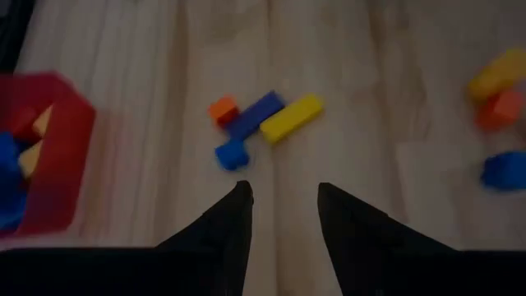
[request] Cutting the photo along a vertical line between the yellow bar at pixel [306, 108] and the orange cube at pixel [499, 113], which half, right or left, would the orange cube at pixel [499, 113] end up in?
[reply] right
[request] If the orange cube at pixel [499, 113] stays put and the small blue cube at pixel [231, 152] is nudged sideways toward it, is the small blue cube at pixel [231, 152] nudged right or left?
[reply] right
